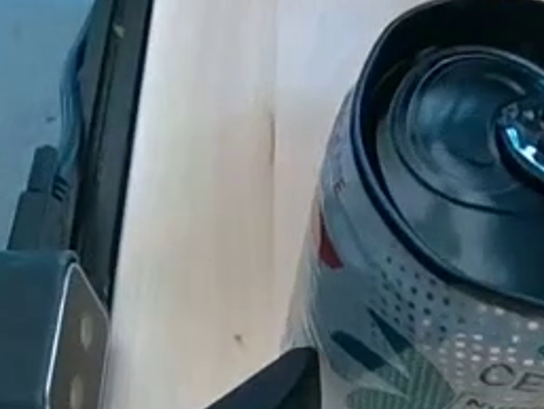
Point (164,18) and the black-topped can at (511,249): distance in inches? Roughly is fine. Number only. -> 10
Point (70,352) and point (449,157): distance in inches? Roughly is fine. Number only. -> 5
Point (451,289) and point (259,193): distance in inches? Roughly is fine. Number only. -> 7
